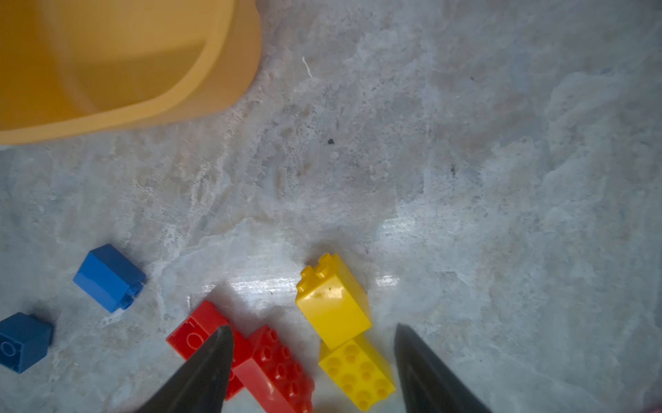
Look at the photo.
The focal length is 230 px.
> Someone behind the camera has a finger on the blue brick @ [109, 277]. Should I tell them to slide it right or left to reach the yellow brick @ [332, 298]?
Right.
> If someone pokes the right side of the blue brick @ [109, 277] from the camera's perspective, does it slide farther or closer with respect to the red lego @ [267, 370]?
Farther.
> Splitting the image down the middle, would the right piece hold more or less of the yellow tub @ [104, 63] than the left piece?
Less.
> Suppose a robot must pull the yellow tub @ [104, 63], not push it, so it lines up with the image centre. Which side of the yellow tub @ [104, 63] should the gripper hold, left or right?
Right.
